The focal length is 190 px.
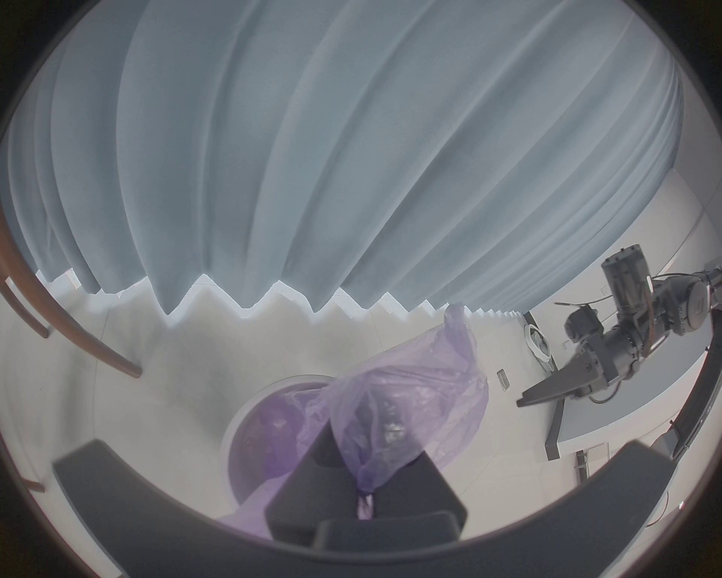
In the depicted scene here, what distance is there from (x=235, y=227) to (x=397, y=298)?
0.567 meters

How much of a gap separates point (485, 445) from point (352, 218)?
960 mm

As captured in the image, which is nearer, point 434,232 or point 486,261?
point 434,232

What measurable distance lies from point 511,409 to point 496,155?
3.874 ft

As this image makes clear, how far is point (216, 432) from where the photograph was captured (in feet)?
0.944

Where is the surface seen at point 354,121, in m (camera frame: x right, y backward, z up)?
(-0.008, -0.237, 0.252)

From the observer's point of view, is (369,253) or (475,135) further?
(369,253)

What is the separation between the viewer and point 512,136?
0.236 metres

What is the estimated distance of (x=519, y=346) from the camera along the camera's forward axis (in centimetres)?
126.4

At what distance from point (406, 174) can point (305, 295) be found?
1.356 feet

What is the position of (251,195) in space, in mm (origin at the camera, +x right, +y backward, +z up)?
(-159, -247, 138)

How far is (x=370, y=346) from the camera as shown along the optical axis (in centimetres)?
60.3

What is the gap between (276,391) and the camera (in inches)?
8.46

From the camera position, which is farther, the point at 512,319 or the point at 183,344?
the point at 512,319

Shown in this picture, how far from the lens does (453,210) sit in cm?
35.9

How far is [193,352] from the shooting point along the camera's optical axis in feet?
1.147

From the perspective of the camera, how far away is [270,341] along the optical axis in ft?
1.520

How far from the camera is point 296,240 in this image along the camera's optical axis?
0.438 metres

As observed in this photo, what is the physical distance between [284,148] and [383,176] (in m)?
0.154

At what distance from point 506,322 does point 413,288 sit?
4.041 ft

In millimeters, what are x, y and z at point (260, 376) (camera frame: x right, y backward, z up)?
(-232, -404, -204)

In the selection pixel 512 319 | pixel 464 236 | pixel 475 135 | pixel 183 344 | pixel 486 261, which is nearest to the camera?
pixel 475 135

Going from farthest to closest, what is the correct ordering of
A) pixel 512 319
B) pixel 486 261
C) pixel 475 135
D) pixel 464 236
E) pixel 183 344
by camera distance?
1. pixel 512 319
2. pixel 486 261
3. pixel 464 236
4. pixel 183 344
5. pixel 475 135
